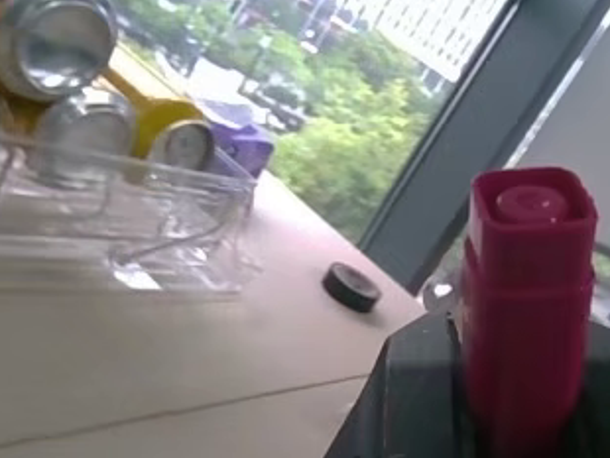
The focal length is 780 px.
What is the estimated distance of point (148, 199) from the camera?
0.443 meters

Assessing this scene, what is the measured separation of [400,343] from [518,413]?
16 millimetres

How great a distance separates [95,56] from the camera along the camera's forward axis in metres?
0.384

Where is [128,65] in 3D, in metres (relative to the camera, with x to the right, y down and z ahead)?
(-0.099, -0.093, 0.471)

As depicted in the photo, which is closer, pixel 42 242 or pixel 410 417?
pixel 410 417

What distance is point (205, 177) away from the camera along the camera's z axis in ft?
1.498

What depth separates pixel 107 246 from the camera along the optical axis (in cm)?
44.6

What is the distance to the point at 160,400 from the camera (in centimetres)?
37.4

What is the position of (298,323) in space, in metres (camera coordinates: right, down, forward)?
(-0.004, 0.064, 0.525)

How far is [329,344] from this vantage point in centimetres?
52.1

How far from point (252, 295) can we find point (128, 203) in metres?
0.119

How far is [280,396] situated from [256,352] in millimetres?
39

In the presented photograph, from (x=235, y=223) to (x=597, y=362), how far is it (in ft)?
1.457

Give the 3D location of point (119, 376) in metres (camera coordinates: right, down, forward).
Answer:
(-0.085, 0.070, 0.375)

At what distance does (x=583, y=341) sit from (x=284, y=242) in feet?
1.909

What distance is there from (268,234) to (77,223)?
0.234 metres

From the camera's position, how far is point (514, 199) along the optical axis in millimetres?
66

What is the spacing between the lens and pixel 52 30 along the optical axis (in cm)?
36.6

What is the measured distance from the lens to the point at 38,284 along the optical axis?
16.14 inches
